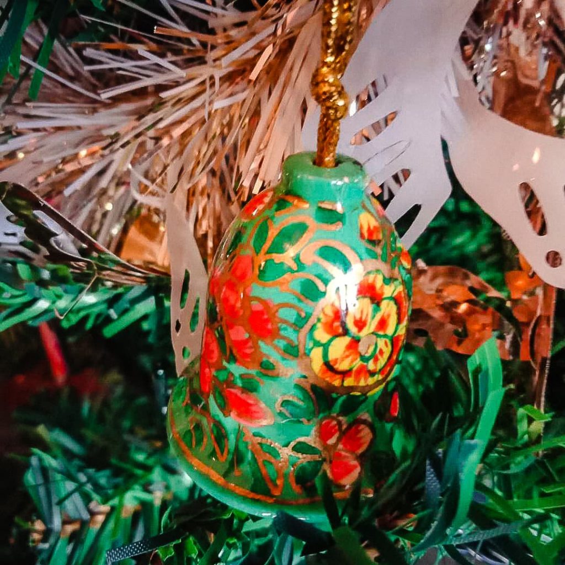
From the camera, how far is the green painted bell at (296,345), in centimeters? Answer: Close to 13.5cm.
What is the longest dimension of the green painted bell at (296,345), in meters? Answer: I make the green painted bell at (296,345) about 0.058m.
